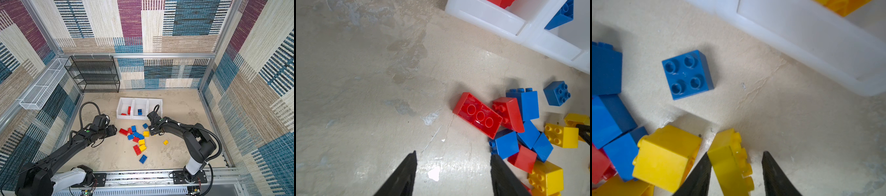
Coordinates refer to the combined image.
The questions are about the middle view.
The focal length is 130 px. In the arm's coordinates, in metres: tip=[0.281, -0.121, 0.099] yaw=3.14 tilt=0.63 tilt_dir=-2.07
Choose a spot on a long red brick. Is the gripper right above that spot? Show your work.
Long red brick: pixel (477, 115)
Going straight down, the gripper lands at: (432, 133)
Offset right in the image: about 0.058 m
Offset up in the image: about 0.021 m
Image right, in the arm's axes = (cos(yaw), sin(yaw)) = (cos(3.14), sin(3.14)) = (-1.000, 0.002)
Image up, in the arm's axes = (-sin(yaw), cos(yaw)) = (-0.002, -1.000)
Move = offset right * image right + offset up * image up = 0.058 * (-1.000, 0.002) + 0.021 * (-0.002, -1.000) = (-0.058, -0.021) m
Goal = tip + move = (0.281, -0.121) + (-0.058, -0.021) = (0.223, -0.142) m
Distance to move = sqrt((-0.058)^2 + (-0.021)^2) = 0.062 m
Lined up (within 0.02 m)? 0.062 >= 0.02, so no
